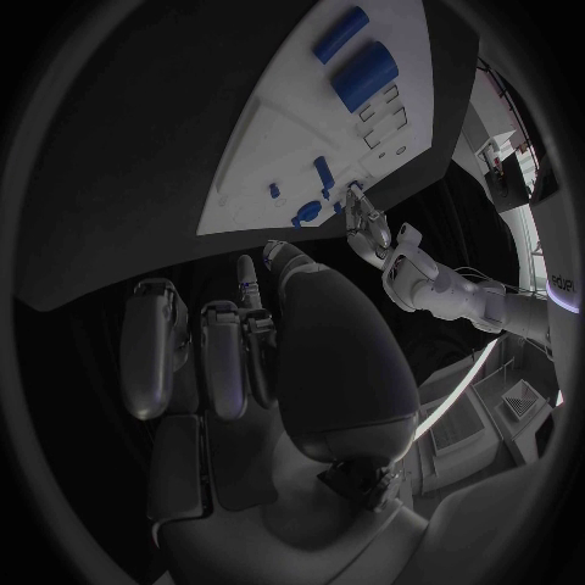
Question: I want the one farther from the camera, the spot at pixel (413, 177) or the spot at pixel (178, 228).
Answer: the spot at pixel (413, 177)

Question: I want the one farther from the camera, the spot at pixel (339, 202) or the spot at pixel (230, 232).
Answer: the spot at pixel (339, 202)

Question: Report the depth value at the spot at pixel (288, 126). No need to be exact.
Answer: 0.13 metres

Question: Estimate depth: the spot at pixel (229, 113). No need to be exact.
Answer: 0.11 metres

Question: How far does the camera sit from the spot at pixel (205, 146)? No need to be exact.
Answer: 0.13 metres

